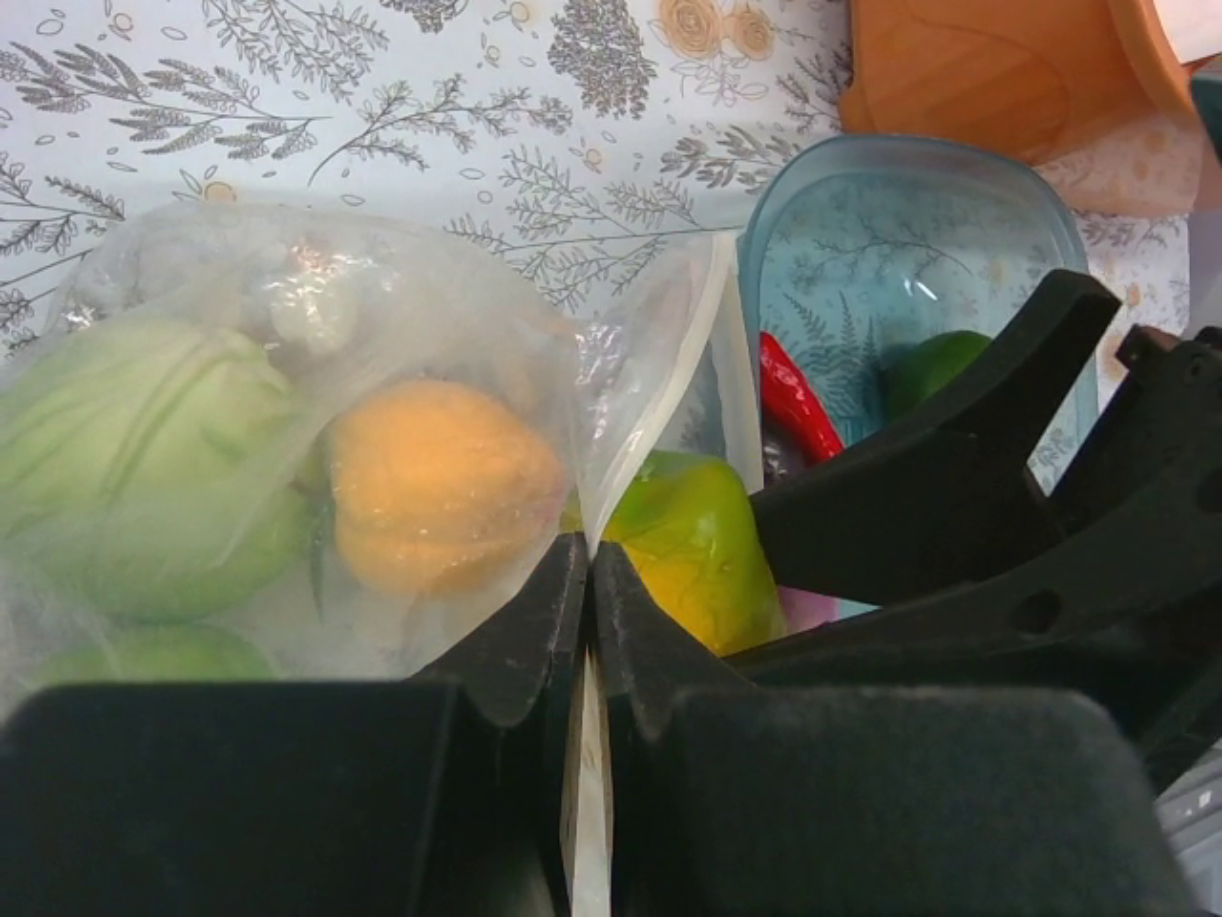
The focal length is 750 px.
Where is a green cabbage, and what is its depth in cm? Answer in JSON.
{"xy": [149, 501], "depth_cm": 23.0}
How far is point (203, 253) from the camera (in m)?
0.284
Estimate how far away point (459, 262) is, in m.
0.333
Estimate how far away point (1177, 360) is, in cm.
15.4
